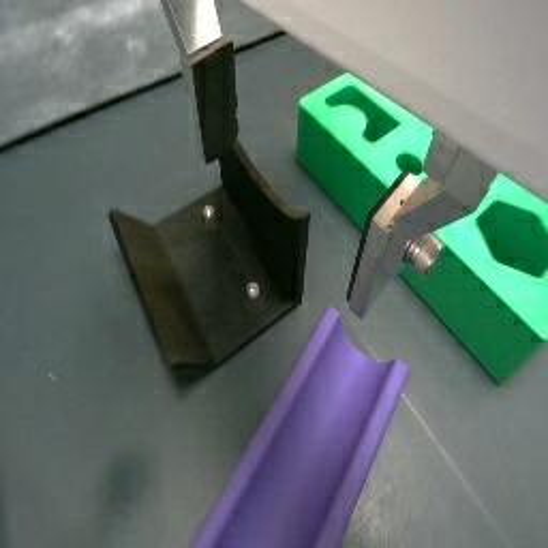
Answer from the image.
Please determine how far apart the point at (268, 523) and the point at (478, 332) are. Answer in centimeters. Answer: I get 16.8 cm.
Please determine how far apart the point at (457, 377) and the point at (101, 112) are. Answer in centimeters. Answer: I get 41.0 cm.
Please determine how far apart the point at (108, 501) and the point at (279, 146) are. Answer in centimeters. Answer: I get 27.6 cm.
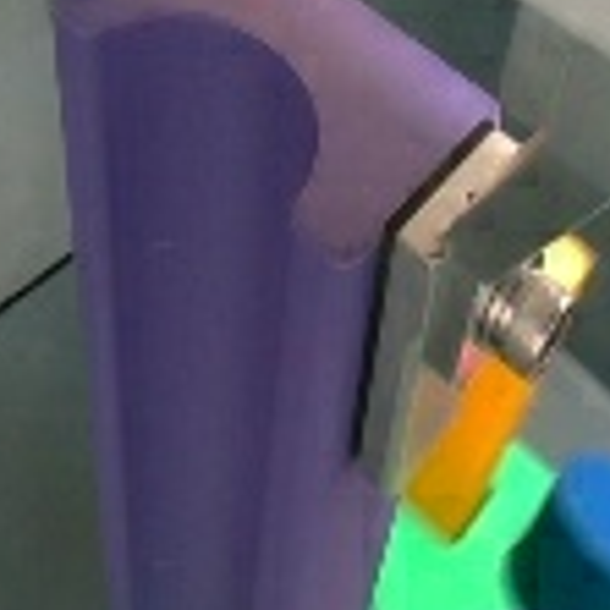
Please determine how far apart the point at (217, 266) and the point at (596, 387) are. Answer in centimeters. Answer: I get 35.5 cm.
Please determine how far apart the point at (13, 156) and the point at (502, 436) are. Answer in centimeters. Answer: I get 27.2 cm.
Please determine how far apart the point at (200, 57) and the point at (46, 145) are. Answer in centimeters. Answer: I get 33.8 cm.
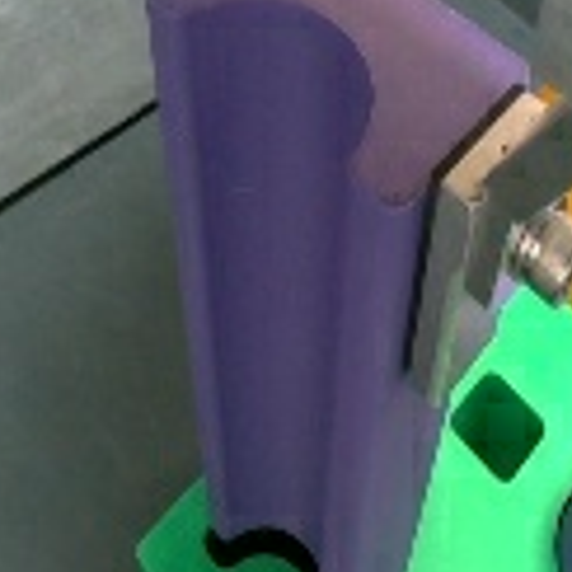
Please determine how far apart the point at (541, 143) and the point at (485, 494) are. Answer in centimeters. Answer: I get 16.8 cm.
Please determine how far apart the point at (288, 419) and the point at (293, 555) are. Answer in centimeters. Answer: I get 9.4 cm.
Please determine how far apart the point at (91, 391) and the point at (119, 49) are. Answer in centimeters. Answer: I get 14.6 cm.
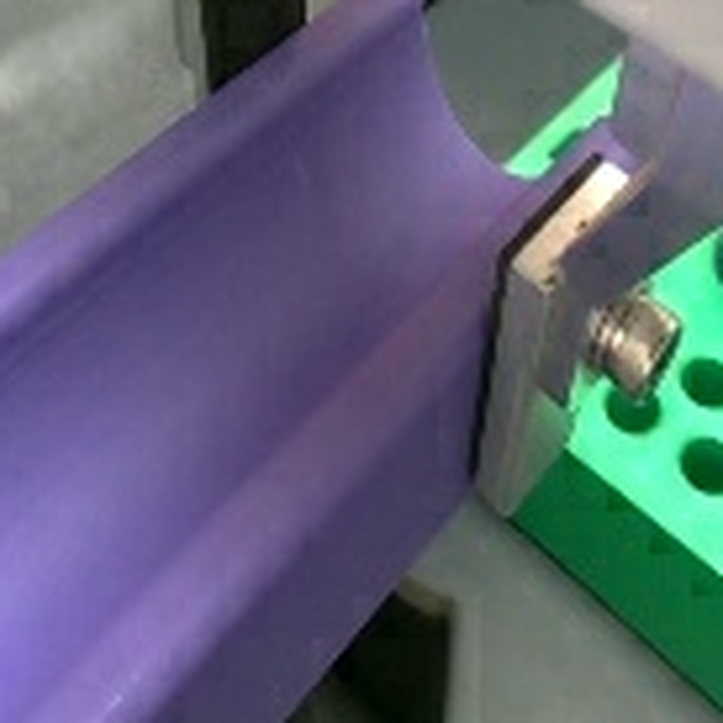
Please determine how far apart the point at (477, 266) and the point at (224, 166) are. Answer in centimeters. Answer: I get 4.6 cm.
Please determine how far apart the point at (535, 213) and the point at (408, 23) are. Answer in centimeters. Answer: I get 4.7 cm.
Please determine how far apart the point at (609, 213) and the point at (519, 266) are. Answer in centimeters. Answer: I get 1.3 cm.
